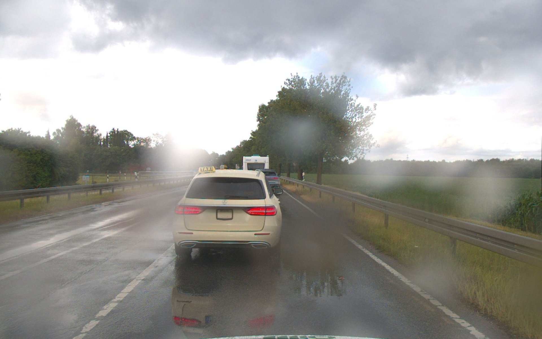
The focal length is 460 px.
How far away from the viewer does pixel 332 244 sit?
30.7 feet

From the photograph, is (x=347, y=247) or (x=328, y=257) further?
(x=347, y=247)

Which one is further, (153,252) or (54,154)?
(54,154)

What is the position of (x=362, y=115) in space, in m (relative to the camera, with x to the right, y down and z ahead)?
(8.22, -4.67, 43.21)

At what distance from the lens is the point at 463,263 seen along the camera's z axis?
7.20m

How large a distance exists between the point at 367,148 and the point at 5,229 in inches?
1383

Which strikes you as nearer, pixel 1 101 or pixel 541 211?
pixel 541 211

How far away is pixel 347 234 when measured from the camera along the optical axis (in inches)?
427

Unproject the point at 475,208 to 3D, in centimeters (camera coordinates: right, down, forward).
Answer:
(987, 194, 2252)

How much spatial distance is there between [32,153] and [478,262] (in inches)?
1628

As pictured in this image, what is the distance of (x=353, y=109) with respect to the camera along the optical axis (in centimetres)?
4423

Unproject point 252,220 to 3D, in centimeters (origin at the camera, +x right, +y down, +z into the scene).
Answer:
(-35, 78, 698)

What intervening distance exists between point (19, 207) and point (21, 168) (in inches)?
1023

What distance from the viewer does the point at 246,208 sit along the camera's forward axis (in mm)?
7007

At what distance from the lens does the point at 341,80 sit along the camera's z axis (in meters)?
45.4

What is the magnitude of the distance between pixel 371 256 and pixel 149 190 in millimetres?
24545

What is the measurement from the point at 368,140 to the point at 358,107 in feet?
20.3

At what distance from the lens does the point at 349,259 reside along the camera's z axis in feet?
25.7

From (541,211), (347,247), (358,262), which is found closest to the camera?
(358,262)

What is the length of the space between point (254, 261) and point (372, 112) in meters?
39.9

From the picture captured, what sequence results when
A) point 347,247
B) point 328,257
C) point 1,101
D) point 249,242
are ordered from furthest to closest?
1. point 1,101
2. point 347,247
3. point 328,257
4. point 249,242

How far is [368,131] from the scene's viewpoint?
42.0 meters

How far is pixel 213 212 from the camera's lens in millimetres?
7014
